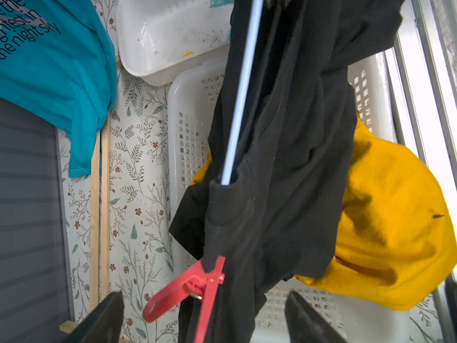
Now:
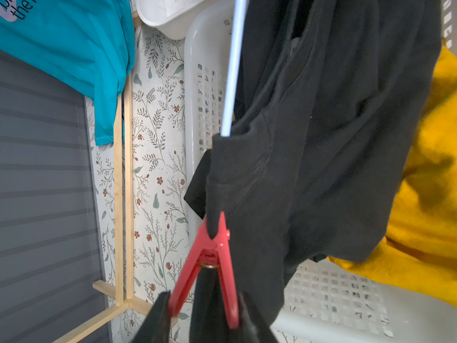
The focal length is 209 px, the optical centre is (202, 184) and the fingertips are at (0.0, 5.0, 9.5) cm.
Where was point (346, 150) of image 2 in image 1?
[302, 188]
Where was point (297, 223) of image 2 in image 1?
[269, 250]
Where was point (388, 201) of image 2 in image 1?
[334, 227]
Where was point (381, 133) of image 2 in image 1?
[325, 176]
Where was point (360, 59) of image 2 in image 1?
[311, 117]
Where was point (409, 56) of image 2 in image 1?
[340, 123]
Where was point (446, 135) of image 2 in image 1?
[365, 180]
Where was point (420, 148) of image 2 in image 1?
[351, 188]
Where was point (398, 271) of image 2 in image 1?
[345, 283]
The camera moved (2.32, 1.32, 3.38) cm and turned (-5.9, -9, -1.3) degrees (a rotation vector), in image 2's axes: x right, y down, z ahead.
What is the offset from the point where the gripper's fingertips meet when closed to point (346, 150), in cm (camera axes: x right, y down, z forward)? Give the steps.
In image 1: (302, 188)
Lens distortion: small, but non-square pixels can throw off triangulation
Depth by eye ≈ 18.0 cm
Right of the camera ≈ 12.5 cm
Down from the camera ≈ -2.7 cm
From the fingertips = (right, down, depth) - fingertips = (12.5, -2.7, 18.0) - (0.0, 5.0, 9.5) = (12.5, -7.7, 8.5) cm
Is that point where the fingertips would close? no
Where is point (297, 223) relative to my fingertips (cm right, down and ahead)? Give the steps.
In image 1: (269, 250)
Lens distortion: small
Corrected for the turn = (269, 250) rotated by (5.9, 9, 1.3) degrees = (304, 232)
Disparity in y = 232 - 223 = 9 px, too small to triangulate
Depth by eye ≈ 20.4 cm
Right of the camera ≈ 9.4 cm
Down from the camera ≈ 3.6 cm
From the fingertips = (right, down, depth) - fingertips = (9.4, 3.6, 20.4) - (0.0, 5.0, 9.5) = (9.4, -1.4, 10.9) cm
Is that point where the fingertips would close? no
